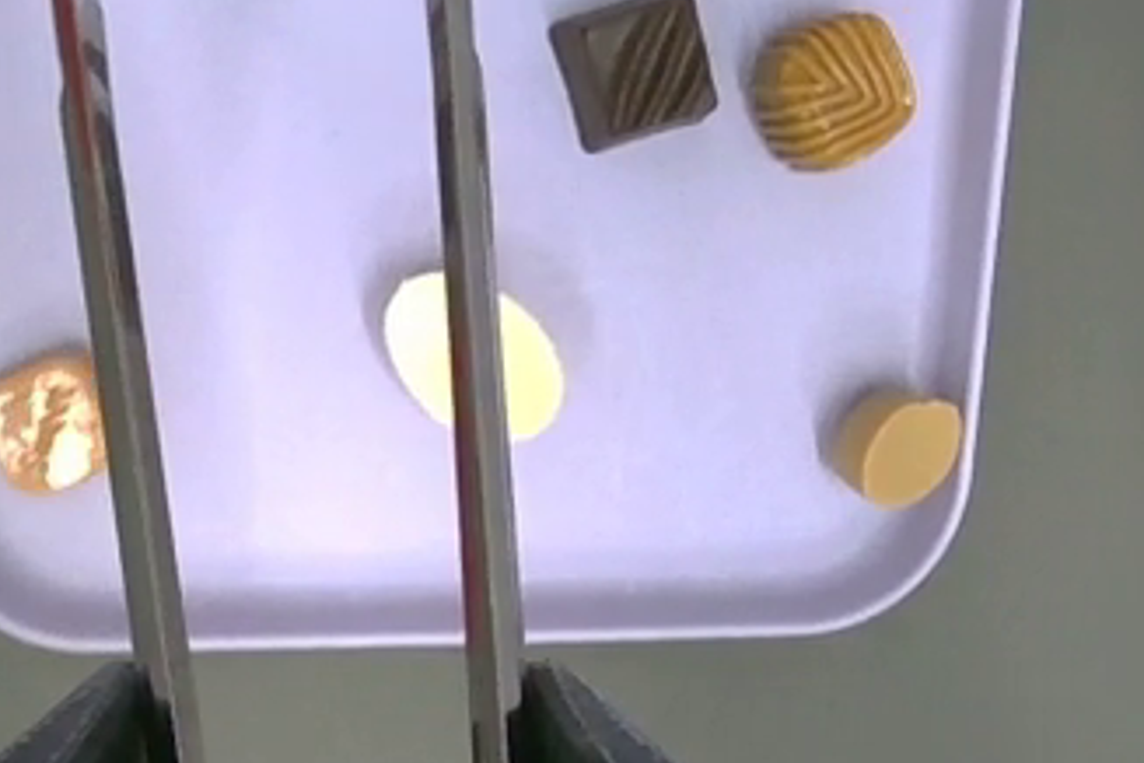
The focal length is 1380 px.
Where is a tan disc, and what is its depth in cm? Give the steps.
Location: (897, 439)
Edge pixels: (837, 439), (958, 459)
Size in the image = sqrt((958 - 837)^2 + (459 - 439)^2) = 123 px
True size ≈ 2.6 cm
Distance = focal length * true size / size in the image = 1380 * 2.6 / 123 = 29.2 cm
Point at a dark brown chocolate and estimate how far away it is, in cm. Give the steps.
Location: (631, 61)
Edge pixels: (568, 87), (706, 47)
Size in the image = sqrt((706 - 568)^2 + (87 - 47)^2) = 144 px
True size ≈ 2.7 cm
Distance = focal length * true size / size in the image = 1380 * 2.7 / 144 = 25.9 cm
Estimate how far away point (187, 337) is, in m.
0.281
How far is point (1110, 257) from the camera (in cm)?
29.7
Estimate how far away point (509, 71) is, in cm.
27.5
